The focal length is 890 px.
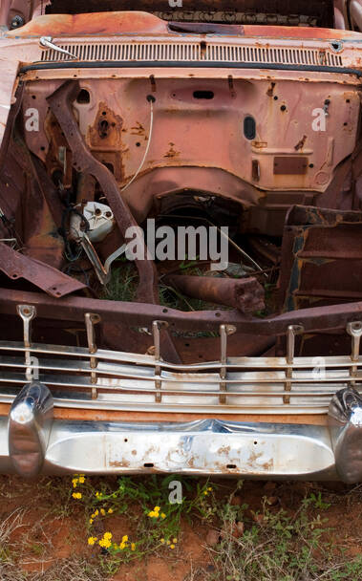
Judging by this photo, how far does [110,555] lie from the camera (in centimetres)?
282

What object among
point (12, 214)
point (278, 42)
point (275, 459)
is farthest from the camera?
point (278, 42)

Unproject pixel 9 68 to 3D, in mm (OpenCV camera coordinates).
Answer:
(-653, -843, 3365)

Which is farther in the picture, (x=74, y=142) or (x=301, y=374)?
(x=74, y=142)

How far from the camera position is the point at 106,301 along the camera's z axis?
265 centimetres

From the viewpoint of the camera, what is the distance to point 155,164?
11.9 ft

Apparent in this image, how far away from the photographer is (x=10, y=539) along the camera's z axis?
289 cm

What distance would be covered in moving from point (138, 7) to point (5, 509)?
2.77 m

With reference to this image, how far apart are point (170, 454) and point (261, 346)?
522mm

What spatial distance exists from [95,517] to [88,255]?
37.9 inches

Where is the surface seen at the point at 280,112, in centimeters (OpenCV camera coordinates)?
(39, -70, 351)

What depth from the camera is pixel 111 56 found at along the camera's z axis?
349cm

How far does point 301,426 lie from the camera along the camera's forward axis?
2.61m

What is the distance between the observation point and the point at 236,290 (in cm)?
280

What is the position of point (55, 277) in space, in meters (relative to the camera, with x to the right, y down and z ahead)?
(-0.38, -0.04, 2.71)

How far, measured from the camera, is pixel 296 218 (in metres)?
3.15

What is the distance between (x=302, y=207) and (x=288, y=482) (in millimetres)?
927

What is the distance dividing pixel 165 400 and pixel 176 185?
1318 millimetres

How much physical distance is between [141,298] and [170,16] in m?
2.19

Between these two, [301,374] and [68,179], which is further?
[68,179]

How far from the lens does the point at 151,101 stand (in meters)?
3.55

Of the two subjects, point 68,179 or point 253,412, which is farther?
point 68,179

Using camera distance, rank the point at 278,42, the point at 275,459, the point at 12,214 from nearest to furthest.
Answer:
1. the point at 275,459
2. the point at 12,214
3. the point at 278,42
